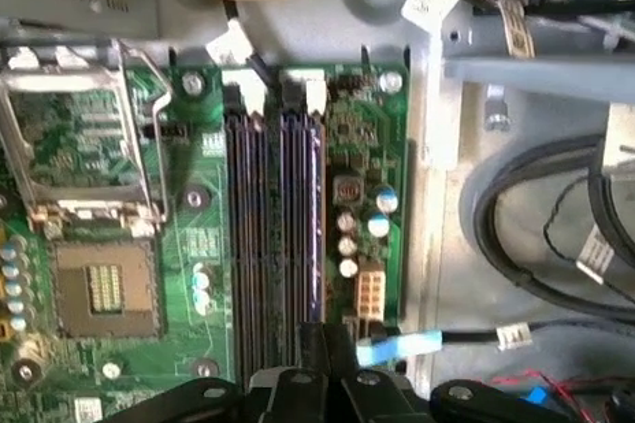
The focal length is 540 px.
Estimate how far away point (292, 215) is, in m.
0.204
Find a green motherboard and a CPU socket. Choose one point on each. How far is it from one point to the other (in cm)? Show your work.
Green motherboard: at (197, 314), depth ≈ 22.0 cm
CPU socket: at (101, 288), depth ≈ 21.6 cm
Difference in the image plane ≈ 3.9 cm
Depth difference = 22.0 - 21.6 = 0.4 cm
Straight-line distance = sqrt(difference in the image plane^2 + depth difference^2) = sqrt(3.9^2 + 0.4^2) = 3.9 cm
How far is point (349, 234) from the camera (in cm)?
20.5
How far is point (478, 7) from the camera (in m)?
0.189
